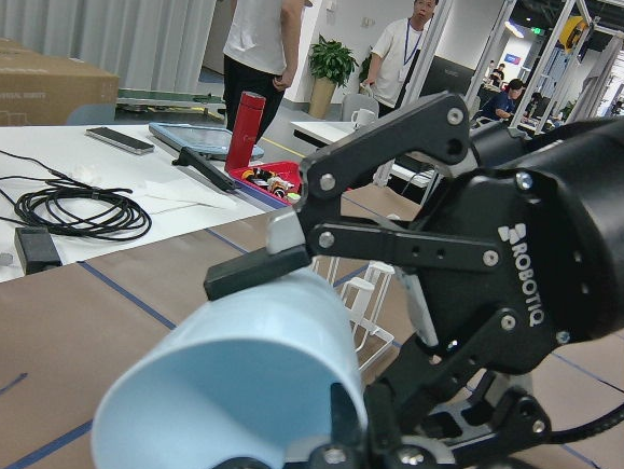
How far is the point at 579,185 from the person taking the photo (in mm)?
162

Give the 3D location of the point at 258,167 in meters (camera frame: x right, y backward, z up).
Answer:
(-0.149, -1.396, 0.186)

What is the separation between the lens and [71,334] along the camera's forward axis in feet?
1.802

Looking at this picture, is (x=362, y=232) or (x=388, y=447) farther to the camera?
(x=362, y=232)

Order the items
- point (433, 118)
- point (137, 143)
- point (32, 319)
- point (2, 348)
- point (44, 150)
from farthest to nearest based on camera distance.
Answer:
point (137, 143) → point (44, 150) → point (32, 319) → point (2, 348) → point (433, 118)

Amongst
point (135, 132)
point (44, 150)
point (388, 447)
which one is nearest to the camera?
point (388, 447)

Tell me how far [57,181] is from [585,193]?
105.5cm

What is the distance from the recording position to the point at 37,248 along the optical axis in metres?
0.758

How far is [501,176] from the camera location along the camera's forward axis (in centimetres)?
17.4

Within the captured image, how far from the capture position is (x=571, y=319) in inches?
7.10

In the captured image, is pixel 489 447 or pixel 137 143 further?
pixel 137 143

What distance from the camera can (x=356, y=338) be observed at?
704 mm

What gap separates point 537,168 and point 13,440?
453 mm

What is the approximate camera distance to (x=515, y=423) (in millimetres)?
189

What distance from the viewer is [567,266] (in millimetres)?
170

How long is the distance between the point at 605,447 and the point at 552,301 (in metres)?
0.612

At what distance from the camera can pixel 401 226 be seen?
187 millimetres

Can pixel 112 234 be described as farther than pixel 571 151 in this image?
Yes

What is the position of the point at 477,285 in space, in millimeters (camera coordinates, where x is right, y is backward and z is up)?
(59, -177, -18)

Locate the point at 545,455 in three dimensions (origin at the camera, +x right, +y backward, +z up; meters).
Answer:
(0.286, -0.601, -0.271)

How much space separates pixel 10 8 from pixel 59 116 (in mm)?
909

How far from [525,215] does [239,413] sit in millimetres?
128

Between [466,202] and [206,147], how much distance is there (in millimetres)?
1312
